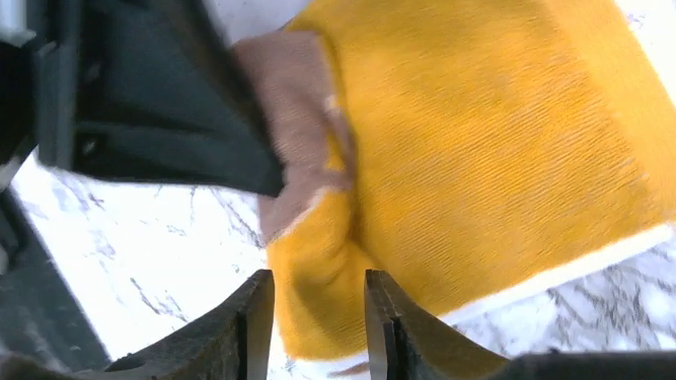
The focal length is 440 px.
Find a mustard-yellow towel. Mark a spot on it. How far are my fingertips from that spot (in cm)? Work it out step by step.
Where the fingertips would meet: pixel (320, 278), depth ≈ 14.9 cm
Mustard-yellow towel: pixel (484, 145), depth ≈ 15.2 cm
Ahead = object depth − fingertip depth = 15.2 − 14.9 = 0.3 cm
Right of the fingertips ≈ 5.7 cm
Down from the fingertips ≈ -4.6 cm
Distance = √(ahead² + right² + down²) = √(0.3² + 5.7² + (-4.6)²) = 7.3 cm
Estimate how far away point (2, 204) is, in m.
0.33
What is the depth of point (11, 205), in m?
0.32
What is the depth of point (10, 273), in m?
0.34
